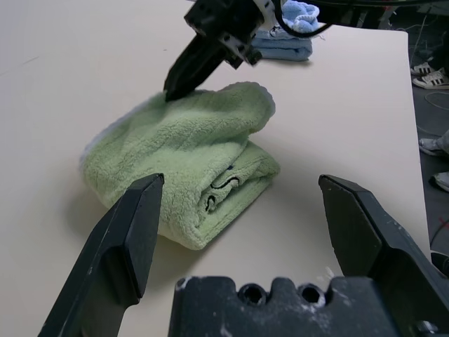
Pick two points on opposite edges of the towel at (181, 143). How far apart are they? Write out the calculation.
Physical size ≈ 12.9 cm
Endpoints: (144, 102), (242, 210)
Apparent size = √((242 − 144)² + (210 − 102)²) = 146 px
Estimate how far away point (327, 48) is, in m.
0.54
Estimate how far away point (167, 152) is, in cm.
21.5
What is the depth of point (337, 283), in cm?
6.1
